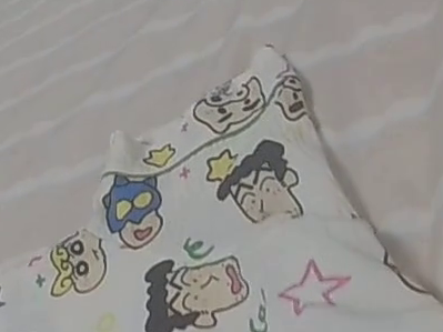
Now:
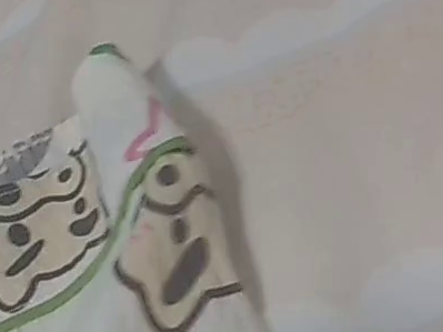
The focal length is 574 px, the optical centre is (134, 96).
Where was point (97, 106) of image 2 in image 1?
[254, 71]
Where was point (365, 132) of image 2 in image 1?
[356, 82]
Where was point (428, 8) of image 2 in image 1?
[390, 41]
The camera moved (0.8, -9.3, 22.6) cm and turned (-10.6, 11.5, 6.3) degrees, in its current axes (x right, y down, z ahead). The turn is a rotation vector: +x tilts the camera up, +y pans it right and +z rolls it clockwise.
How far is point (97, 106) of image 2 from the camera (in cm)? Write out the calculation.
Match in image 1: (254, 71)
Lens distortion: small
With the camera's turn undone = (254, 71) rotated by (10.6, -11.5, -6.3) degrees = (129, -43)
Disparity in y = -43 - 106 = -149 px
Pixels from centre = -43 - 96 = -139 px
Depth = (focal length · move down - pixels from centre · move ahead) / disparity = (574 · (-9.3) - (-139) · 22.6) / (-149) = (-5338.2 - (-3141.4)) / (-149) = -2196.8 / (-149) = 14.7 cm
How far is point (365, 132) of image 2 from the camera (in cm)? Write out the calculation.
Match in image 1: (356, 82)
Lens distortion: too large to triangulate
Estimated depth ≈ 13.1 cm
